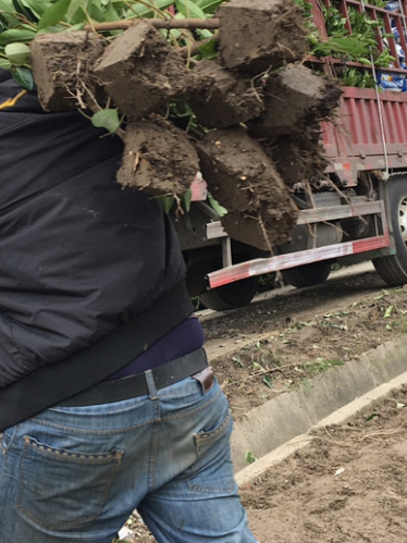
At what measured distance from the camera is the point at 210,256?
317 inches

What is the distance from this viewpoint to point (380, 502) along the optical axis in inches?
160

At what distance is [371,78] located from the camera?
357 inches

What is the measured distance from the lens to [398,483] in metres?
4.29

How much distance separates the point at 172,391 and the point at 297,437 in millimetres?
3452

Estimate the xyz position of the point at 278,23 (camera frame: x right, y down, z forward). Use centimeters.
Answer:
(15, -51, 181)

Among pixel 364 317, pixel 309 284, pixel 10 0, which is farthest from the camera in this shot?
pixel 309 284

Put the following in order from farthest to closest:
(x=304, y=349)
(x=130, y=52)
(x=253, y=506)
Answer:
(x=304, y=349) > (x=253, y=506) > (x=130, y=52)

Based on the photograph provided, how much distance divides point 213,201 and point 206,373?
40 centimetres

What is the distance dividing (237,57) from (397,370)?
512 centimetres

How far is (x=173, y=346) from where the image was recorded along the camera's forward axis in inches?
74.8

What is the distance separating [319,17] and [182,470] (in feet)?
22.8

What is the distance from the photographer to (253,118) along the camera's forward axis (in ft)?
6.64

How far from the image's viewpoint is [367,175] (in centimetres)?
896

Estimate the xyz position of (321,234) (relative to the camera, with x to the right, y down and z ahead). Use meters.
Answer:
(1.10, -0.36, 8.48)

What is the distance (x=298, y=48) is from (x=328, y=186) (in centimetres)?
74

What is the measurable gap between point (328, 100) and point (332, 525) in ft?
7.73

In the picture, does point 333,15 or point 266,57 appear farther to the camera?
point 333,15

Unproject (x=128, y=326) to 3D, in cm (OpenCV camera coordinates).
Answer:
(-15, 11, 183)

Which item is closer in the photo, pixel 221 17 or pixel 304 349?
pixel 221 17

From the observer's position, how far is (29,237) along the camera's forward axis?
1.74 m

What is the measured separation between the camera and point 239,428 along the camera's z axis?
4965mm

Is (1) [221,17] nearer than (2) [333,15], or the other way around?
(1) [221,17]
